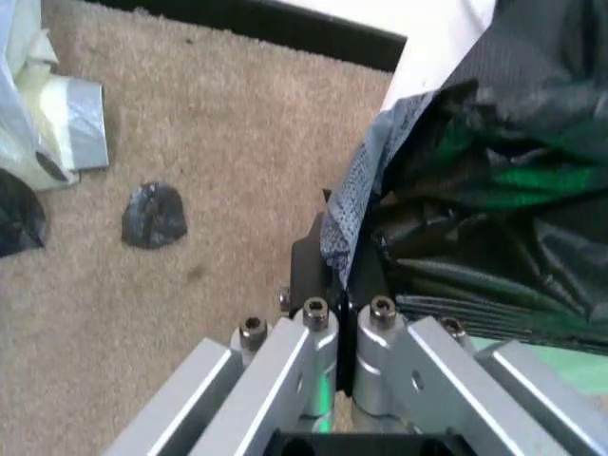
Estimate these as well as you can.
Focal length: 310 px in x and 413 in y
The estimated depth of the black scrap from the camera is 33.6cm.
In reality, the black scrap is 6.2cm wide.
